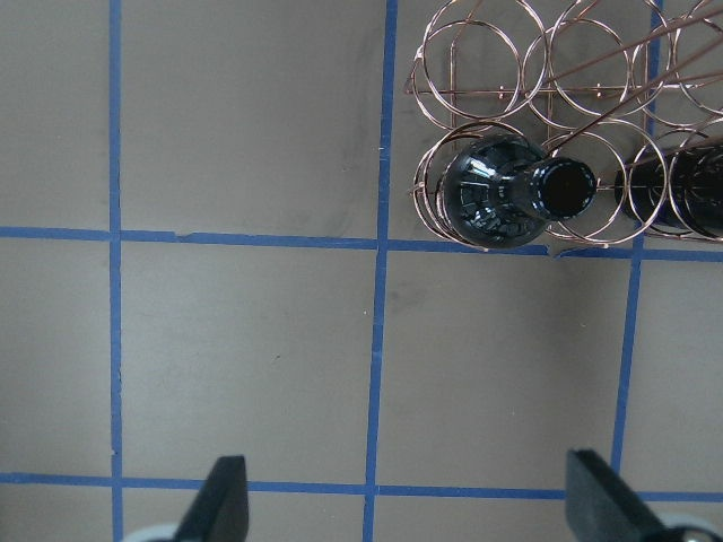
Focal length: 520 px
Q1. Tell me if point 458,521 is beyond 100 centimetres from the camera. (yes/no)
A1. no

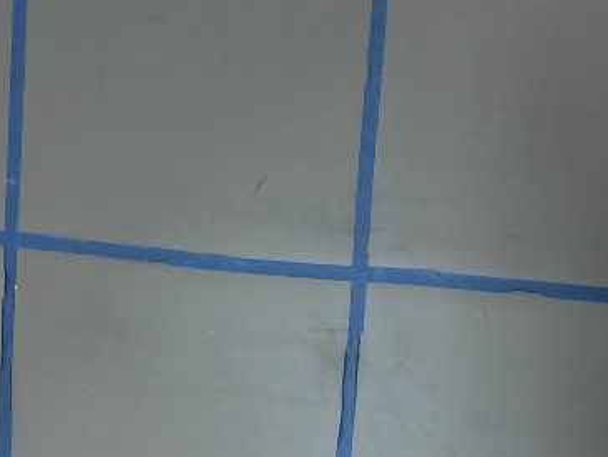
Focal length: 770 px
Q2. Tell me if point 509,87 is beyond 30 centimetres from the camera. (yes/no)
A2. yes

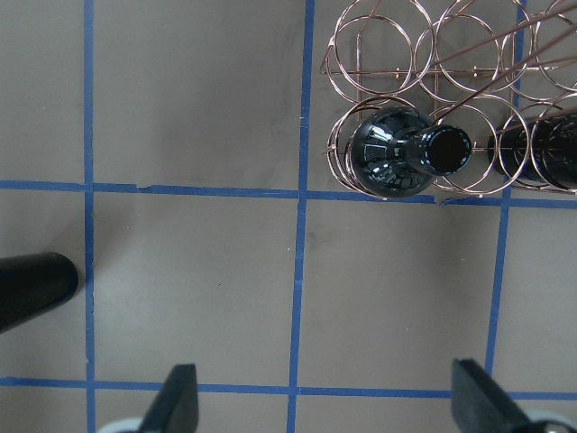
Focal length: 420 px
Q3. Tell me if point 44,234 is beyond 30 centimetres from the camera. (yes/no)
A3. yes

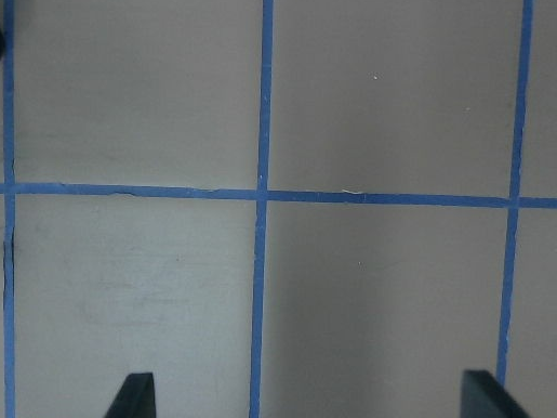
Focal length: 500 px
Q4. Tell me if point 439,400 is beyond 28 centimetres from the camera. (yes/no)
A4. yes

